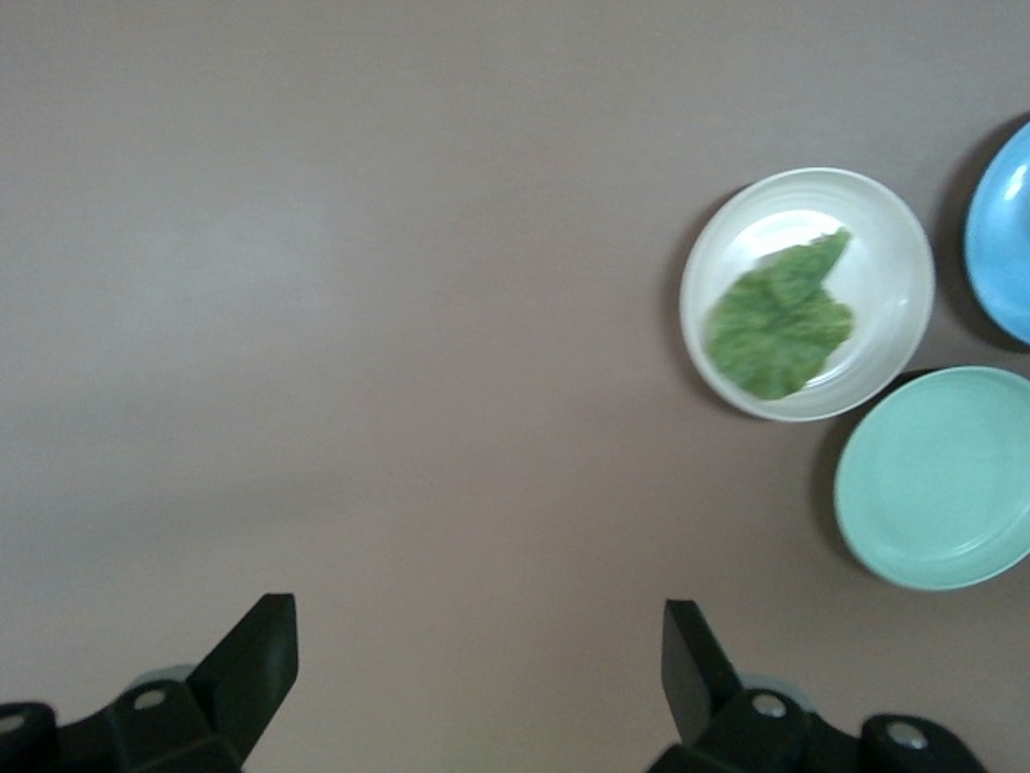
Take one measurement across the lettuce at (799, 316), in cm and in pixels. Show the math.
Actual span ≈ 9.3 cm
Edge pixels: (753, 270), (833, 350)
Apparent span = √((833 − 753)² + (350 − 270)²) = 113 px
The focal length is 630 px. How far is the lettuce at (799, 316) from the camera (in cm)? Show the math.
Distance = focal length × actual span ÷ apparent span = 630 × 9.3 ÷ 113 = 51.8 cm
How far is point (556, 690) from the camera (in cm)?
58.1
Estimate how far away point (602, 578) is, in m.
0.56
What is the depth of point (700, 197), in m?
0.49
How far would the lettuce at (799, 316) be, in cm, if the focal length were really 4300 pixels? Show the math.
Distance = focal length × actual span ÷ apparent span = 4300 × 9.3 ÷ 113 = 353.9 cm
